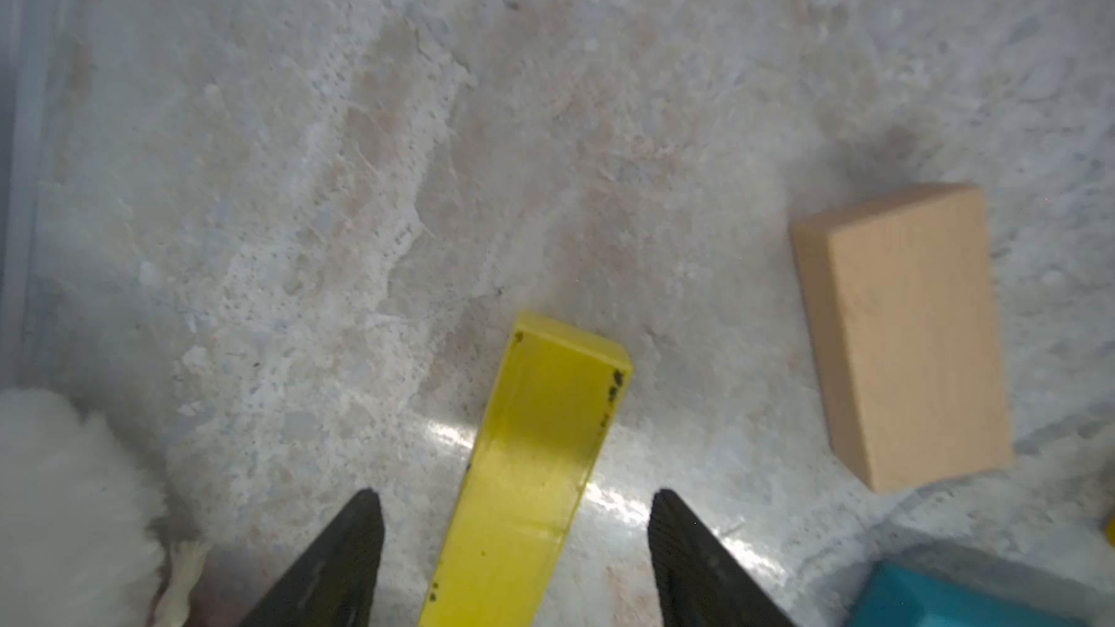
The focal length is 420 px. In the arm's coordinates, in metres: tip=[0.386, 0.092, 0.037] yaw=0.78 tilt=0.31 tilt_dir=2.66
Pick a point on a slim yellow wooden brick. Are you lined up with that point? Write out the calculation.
Slim yellow wooden brick: at (536, 439)
Going straight down, the gripper lands at: (521, 486)
Offset right in the picture ≈ 0.003 m
Offset up in the picture ≈ 0.012 m
Picture right, in the arm's axes = (cos(yaw), sin(yaw)) = (cos(0.78), sin(0.78)) = (0.711, 0.703)
Picture up, in the arm's axes = (-sin(yaw), cos(yaw)) = (-0.703, 0.711)
Move = offset right × picture right + offset up × picture up = 0.003 × (0.711, 0.703) + 0.012 × (-0.703, 0.711) = (-0.006, 0.011) m
Target = tip + move = (0.386, 0.092) + (-0.006, 0.011) = (0.380, 0.103) m
Length of the move = √((-0.006)² + 0.011²) = 0.013 m
Lined up (within 0.02 m)? 0.013 < 0.02, so yes
